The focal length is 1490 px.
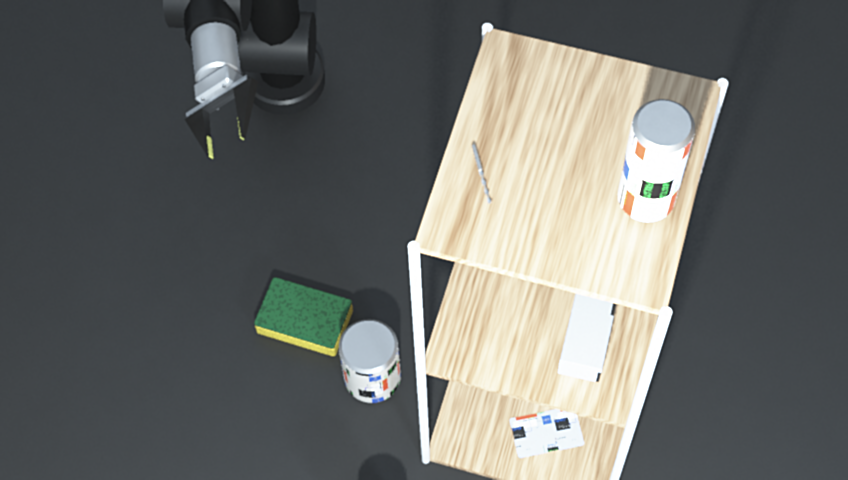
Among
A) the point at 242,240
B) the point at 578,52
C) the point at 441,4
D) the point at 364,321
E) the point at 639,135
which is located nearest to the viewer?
the point at 639,135

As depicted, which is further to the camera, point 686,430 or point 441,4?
point 441,4

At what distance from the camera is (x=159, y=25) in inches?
87.07

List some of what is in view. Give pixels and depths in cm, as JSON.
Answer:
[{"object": "card", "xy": [545, 432], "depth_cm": 190.3}, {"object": "can", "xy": [655, 159], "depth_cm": 125.5}]

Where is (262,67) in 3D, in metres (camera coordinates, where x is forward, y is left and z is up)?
(2.050, 0.223, 0.238)

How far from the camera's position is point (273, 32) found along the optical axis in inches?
79.02

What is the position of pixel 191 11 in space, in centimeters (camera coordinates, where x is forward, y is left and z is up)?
(181.8, 28.5, 28.0)

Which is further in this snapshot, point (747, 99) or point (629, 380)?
point (747, 99)

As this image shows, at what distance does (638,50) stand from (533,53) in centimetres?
76.4

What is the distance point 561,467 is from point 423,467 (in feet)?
0.576

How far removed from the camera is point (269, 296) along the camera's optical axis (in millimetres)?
1974

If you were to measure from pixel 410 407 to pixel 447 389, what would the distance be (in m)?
0.054

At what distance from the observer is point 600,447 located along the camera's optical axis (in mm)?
1894

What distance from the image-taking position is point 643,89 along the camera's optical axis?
1.425 meters

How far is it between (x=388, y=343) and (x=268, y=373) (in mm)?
197

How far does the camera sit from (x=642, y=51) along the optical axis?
7.133 feet

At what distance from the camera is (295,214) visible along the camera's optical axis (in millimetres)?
2064

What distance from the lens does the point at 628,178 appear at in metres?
1.311
